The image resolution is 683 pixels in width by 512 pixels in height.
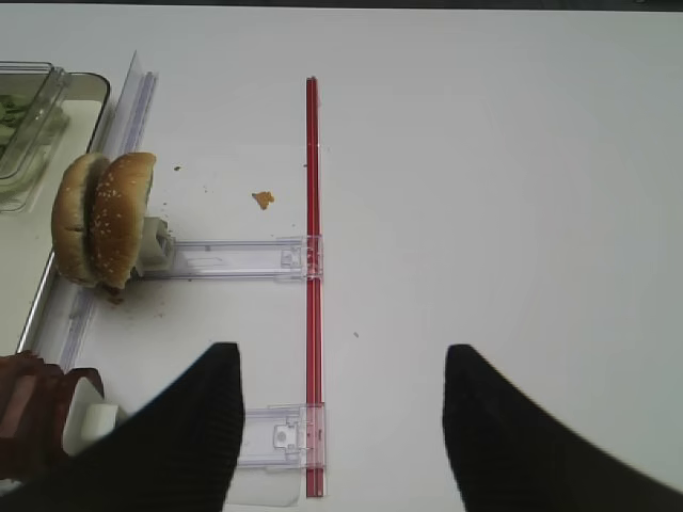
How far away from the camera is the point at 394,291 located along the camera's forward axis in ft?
1.147

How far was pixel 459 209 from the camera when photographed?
395 mm

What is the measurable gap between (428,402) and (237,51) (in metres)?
0.369

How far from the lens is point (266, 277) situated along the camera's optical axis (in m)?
0.351

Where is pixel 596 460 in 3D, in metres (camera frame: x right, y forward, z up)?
(0.035, 0.073, -0.031)

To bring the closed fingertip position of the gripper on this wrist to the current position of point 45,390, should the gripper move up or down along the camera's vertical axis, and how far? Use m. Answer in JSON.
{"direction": "down", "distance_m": 0.035}

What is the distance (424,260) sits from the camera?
14.40 inches

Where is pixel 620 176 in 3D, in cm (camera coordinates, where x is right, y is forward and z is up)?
(22.2, 42.3, 5.1)

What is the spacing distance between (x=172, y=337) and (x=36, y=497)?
0.273m

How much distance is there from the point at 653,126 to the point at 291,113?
317 mm

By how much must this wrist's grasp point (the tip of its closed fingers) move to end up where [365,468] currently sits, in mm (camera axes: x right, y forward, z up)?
(12, 166, -92)

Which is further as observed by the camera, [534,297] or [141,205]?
[534,297]

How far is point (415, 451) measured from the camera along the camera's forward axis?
11.46 inches

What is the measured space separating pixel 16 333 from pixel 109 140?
168 millimetres

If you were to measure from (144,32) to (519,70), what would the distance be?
0.363 m

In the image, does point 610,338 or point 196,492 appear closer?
point 196,492

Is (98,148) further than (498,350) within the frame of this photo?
Yes

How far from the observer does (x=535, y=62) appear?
50.8 cm

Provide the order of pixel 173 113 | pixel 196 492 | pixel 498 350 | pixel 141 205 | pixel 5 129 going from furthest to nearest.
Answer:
pixel 173 113, pixel 5 129, pixel 498 350, pixel 141 205, pixel 196 492

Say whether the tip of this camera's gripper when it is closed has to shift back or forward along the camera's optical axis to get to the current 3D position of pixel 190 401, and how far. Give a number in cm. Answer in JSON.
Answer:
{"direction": "back", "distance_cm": 3.0}

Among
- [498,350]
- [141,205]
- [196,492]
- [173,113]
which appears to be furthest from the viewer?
[173,113]

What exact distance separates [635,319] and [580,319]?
3.7 cm

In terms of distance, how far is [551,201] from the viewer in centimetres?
40.4

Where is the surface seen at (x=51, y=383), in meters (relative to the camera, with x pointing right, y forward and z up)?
(-0.136, 0.244, -0.067)

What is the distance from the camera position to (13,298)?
0.328 meters

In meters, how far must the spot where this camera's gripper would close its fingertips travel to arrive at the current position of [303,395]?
0.197

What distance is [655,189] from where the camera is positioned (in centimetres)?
41.6
